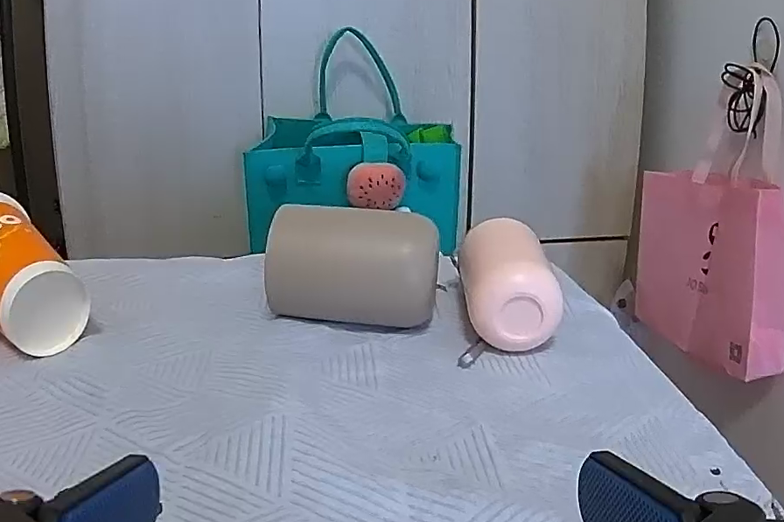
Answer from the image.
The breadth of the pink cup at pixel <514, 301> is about 5.7 cm.
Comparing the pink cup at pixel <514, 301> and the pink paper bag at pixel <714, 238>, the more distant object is the pink paper bag.
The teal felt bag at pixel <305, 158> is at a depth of 84.2 cm.
